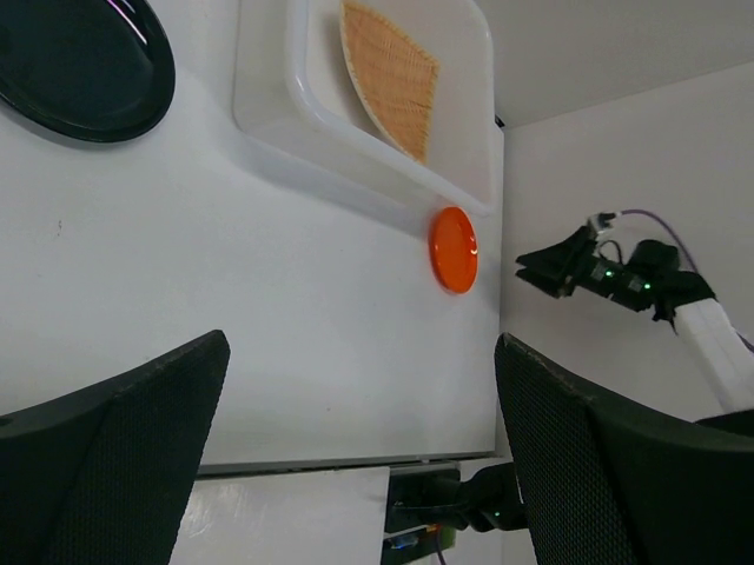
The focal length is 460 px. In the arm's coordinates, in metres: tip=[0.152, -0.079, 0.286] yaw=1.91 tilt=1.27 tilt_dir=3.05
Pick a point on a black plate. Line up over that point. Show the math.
Black plate: pixel (87, 65)
Spot straight below the gripper: (39, 348)
Error right in the image ≈ 0.002 m
Error up in the image ≈ 0.209 m
Image right, in the arm's axes = (cos(yaw), sin(yaw)) = (cos(1.91), sin(1.91)) = (-0.333, 0.943)
Image up, in the arm's axes = (-sin(yaw), cos(yaw)) = (-0.943, -0.333)
Move = error right × image right + error up × image up = 0.002 × (-0.333, 0.943) + 0.209 × (-0.943, -0.333) = (-0.198, -0.068) m
Target = tip + move = (0.152, -0.079) + (-0.198, -0.068) = (-0.046, -0.147) m
Distance to move = √((-0.198)² + (-0.068)²) = 0.209 m
Lined up already (within 0.02 m)? 0.209 ≥ 0.02, so no
